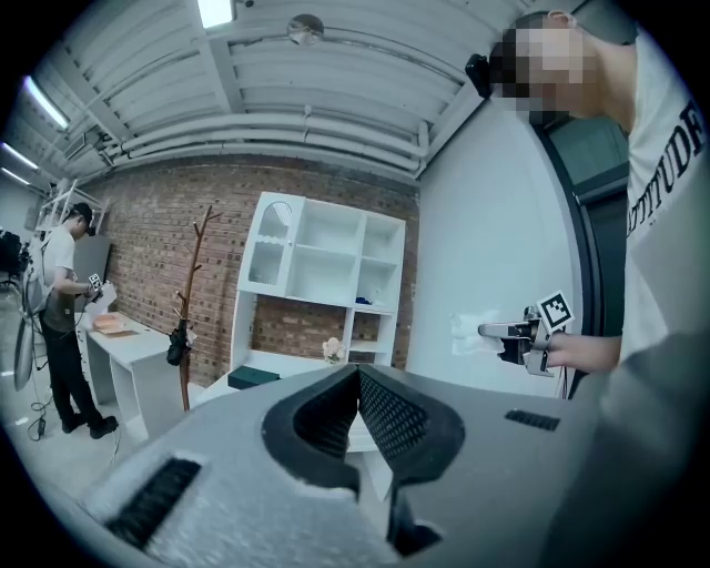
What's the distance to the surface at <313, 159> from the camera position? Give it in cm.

~137.0 cm

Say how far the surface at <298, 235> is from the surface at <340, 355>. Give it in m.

~0.786 m

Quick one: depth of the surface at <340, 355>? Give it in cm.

~91.8 cm

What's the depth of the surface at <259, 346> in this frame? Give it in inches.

~45.0 in

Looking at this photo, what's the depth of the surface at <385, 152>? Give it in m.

~1.185 m

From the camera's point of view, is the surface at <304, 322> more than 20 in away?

yes

